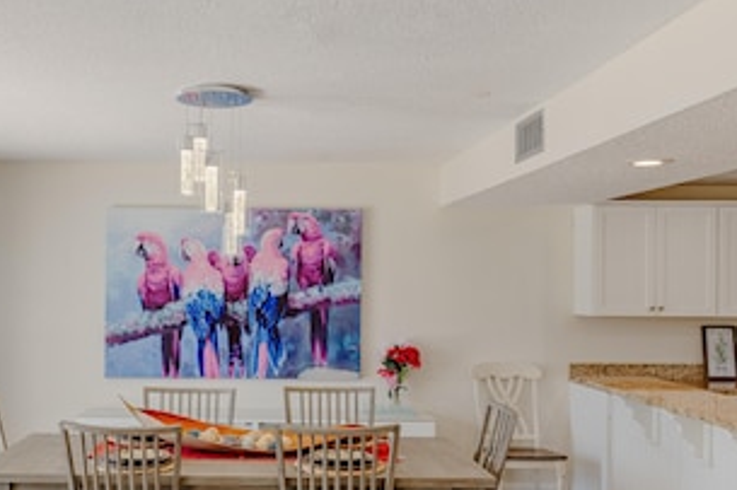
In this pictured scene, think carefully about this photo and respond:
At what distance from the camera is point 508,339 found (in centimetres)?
602

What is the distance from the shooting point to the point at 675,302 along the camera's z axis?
5843 millimetres

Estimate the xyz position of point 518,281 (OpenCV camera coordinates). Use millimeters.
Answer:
(1007, 257, 6059)

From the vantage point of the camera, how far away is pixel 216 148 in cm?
504

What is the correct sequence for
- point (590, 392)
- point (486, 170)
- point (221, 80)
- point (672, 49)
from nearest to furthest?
point (672, 49) → point (221, 80) → point (486, 170) → point (590, 392)

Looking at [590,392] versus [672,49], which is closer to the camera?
[672,49]

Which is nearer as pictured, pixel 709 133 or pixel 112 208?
pixel 709 133

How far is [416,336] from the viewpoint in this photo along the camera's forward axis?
19.5ft

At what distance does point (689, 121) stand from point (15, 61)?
245cm

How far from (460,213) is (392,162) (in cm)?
59

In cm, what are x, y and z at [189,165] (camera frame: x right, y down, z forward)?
(-76, -34, 349)

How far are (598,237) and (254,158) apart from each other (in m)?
2.30

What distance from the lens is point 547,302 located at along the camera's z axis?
19.9ft

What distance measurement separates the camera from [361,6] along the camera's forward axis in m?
2.65

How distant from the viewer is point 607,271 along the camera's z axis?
19.0 feet

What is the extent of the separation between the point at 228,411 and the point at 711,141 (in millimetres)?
3224

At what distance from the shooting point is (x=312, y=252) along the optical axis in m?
5.81

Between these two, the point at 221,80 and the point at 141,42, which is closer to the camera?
the point at 141,42

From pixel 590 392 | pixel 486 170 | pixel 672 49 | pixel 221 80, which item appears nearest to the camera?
pixel 672 49

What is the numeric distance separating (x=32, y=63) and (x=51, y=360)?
297 cm

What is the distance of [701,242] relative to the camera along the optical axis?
5.87 meters

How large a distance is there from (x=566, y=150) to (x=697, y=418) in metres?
1.20

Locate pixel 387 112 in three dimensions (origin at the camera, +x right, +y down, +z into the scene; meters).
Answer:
(0.08, -0.64, 4.18)
